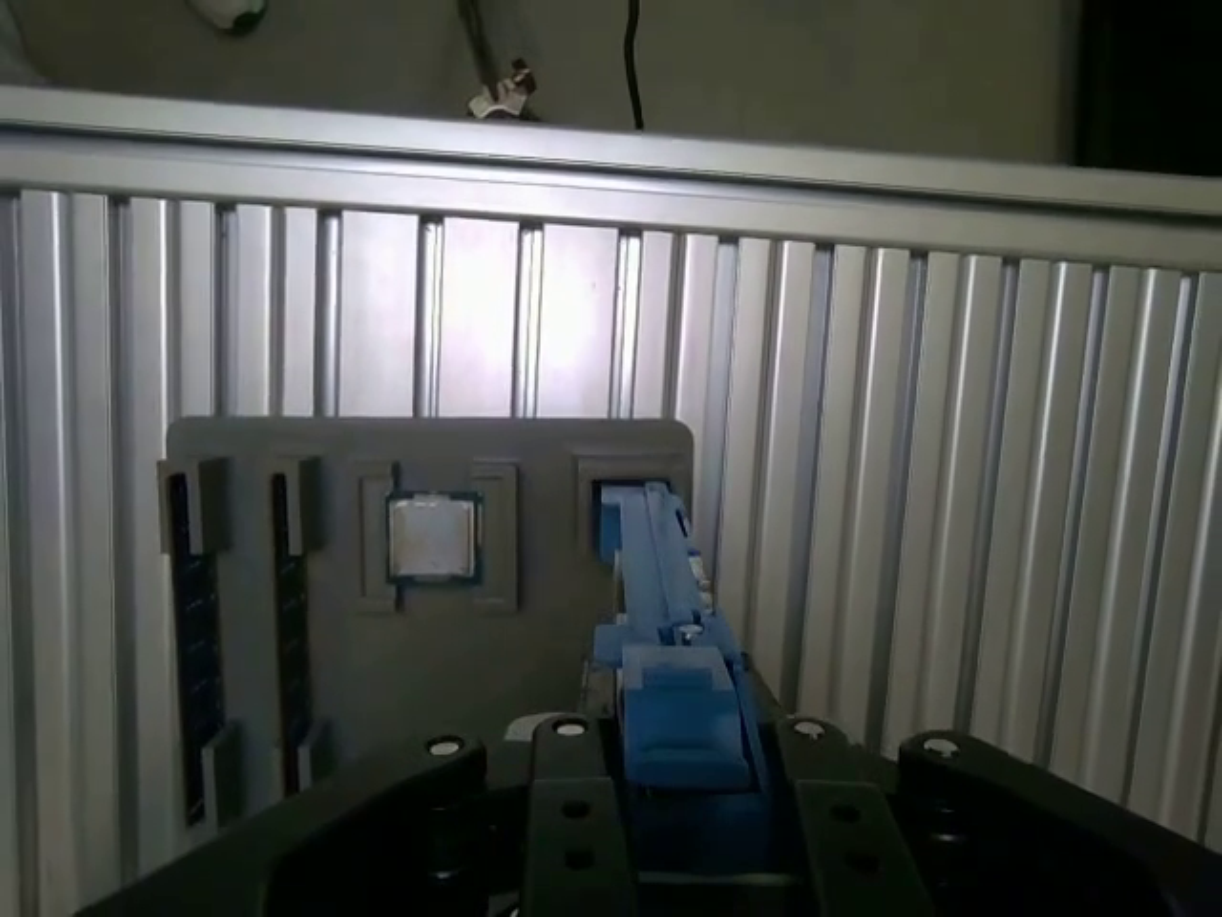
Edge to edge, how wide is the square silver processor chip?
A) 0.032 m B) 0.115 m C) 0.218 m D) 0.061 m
A)
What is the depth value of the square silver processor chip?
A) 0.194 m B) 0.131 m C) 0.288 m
C)
